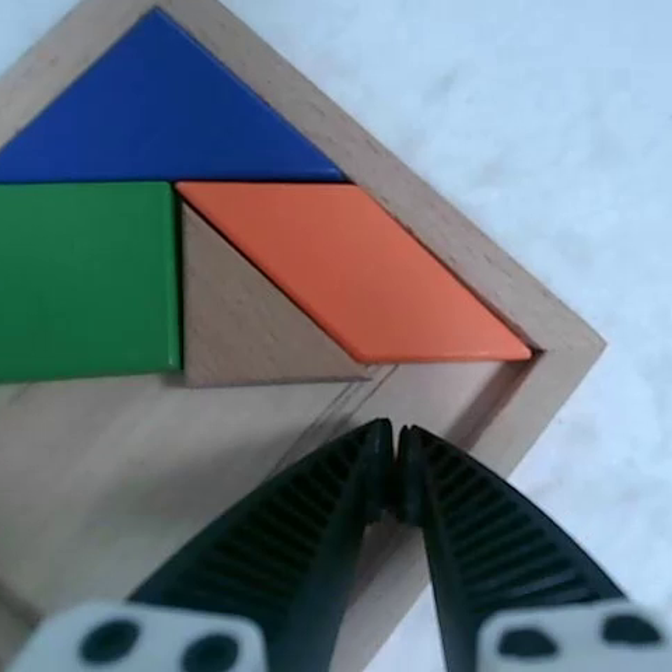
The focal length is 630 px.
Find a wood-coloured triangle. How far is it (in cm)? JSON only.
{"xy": [245, 329], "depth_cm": 11.5}
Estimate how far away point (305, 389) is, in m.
0.120
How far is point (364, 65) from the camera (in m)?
0.128
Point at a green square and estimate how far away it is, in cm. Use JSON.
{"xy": [67, 280], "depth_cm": 10.9}
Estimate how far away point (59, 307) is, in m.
0.109
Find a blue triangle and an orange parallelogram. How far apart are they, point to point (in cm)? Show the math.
Blue triangle: at (150, 112), depth ≈ 11.4 cm
Orange parallelogram: at (359, 275), depth ≈ 11.8 cm
Gap in the image plane ≈ 4.7 cm
Depth gap = 11.8 - 11.4 = 0.4 cm
Total distance = √(gap in the image plane² + depth gap²) = √(4.7² + 0.4²) = 4.7 cm
